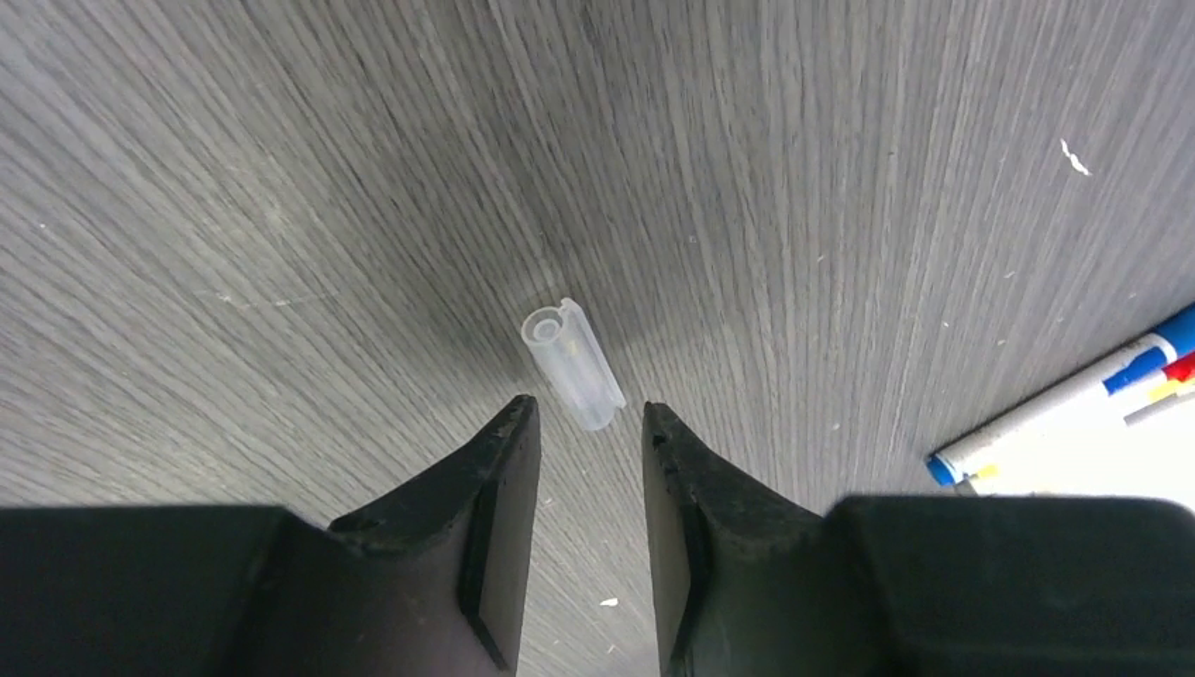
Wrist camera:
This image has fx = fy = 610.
Query: Which is the more distant of the small translucent pen cap located at 558,334 and the blue cap located at 939,471?
Result: The blue cap is further away.
Query: Estimate the small translucent pen cap located at 558,334's real width, not how big it looks in the image. Measure in inches.
Result: I'd put it at 0.6 inches.
